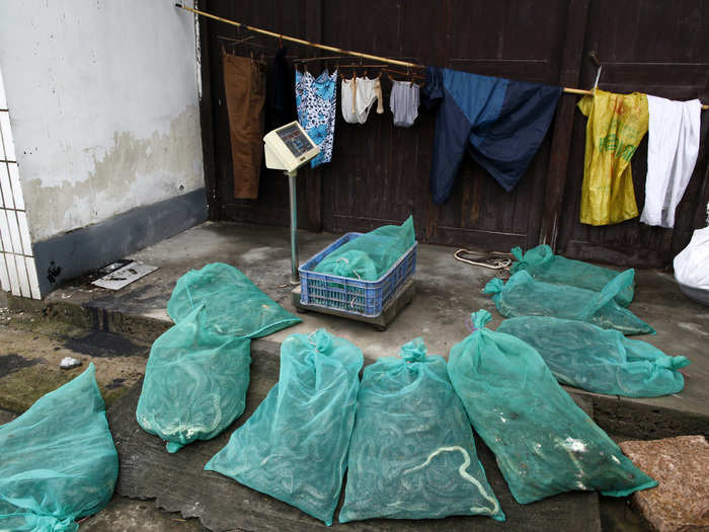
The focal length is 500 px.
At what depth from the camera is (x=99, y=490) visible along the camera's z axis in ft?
8.61

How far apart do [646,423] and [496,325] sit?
1.16 metres

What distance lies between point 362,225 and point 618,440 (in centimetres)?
358

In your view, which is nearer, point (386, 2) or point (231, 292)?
point (231, 292)

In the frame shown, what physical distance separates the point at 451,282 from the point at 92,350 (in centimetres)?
308

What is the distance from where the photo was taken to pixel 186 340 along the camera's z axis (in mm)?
3246

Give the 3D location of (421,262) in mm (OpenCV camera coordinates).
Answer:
(690, -31, 5148)

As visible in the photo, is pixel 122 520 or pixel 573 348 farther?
pixel 573 348

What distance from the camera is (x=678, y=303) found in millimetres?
4273

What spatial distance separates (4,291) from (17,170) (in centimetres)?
133

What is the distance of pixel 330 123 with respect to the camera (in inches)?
211

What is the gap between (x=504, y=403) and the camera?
109 inches

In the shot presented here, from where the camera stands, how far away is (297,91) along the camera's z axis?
538 centimetres

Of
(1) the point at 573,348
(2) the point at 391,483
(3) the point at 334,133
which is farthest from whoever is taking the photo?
(3) the point at 334,133

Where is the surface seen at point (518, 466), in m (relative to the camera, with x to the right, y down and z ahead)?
(0.86, 1.06, 2.64)

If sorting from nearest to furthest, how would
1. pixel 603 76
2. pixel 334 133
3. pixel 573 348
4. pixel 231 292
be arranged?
pixel 573 348 → pixel 231 292 → pixel 603 76 → pixel 334 133

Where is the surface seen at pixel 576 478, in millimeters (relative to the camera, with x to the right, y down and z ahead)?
(1142, 1092, 2580)

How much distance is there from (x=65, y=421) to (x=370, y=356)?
189 cm

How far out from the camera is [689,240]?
489 centimetres

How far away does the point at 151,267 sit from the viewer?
193 inches

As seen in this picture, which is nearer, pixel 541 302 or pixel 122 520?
pixel 122 520

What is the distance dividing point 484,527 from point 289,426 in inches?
43.3

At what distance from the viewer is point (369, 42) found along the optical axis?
17.5ft
